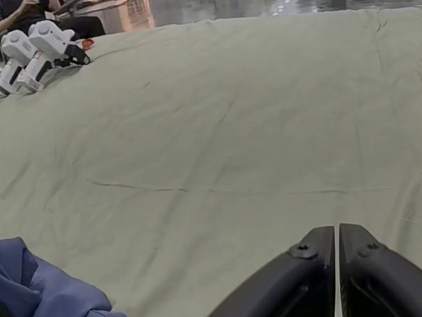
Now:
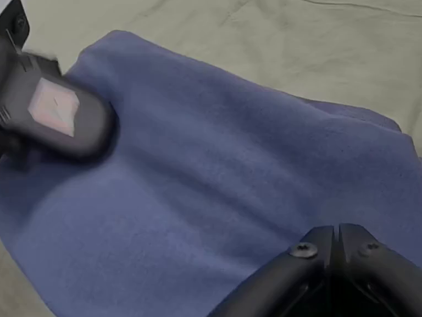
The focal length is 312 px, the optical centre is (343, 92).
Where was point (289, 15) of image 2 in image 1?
[80, 200]
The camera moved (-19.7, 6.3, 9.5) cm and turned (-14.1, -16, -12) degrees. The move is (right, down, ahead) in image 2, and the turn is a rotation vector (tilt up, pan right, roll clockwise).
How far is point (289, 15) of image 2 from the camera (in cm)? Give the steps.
In image 1: (80, 200)
Lens distortion: too large to triangulate
Depth by eye: about 28.5 cm
